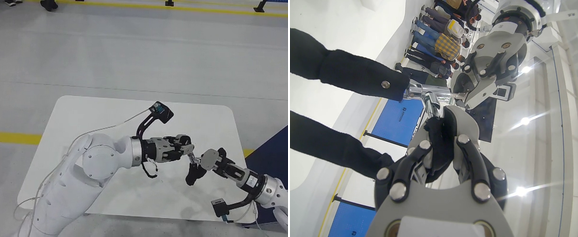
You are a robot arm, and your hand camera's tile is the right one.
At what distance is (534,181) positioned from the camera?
207.1 cm

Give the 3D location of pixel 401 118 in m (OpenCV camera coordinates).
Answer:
(-0.800, 0.006, 3.051)

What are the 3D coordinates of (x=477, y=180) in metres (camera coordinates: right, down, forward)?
(0.024, 0.034, 0.061)

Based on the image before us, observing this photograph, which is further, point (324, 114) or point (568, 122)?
point (568, 122)

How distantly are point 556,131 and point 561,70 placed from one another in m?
1.541

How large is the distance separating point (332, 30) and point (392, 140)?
9.140ft

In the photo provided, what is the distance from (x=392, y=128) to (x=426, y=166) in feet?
9.956

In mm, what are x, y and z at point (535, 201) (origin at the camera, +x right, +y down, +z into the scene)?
(1867, 1563, 1917)

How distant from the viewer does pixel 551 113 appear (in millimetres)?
2284

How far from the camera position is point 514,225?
1997 millimetres

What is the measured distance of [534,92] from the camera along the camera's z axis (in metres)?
2.871

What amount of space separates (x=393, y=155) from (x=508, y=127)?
3.189m

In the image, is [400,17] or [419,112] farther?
[419,112]

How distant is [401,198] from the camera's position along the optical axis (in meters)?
0.056

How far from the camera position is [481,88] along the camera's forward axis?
0.449ft

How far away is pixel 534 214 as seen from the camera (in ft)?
6.022

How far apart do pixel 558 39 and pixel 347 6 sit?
493.3 cm

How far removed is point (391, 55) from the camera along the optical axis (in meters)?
2.385

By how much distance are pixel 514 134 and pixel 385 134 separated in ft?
10.937

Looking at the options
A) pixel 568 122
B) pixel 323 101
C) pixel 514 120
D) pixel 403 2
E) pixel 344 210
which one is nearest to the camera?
pixel 323 101

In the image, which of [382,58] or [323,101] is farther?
[382,58]

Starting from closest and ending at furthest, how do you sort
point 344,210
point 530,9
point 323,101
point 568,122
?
point 530,9 < point 323,101 < point 568,122 < point 344,210

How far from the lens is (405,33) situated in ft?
8.565
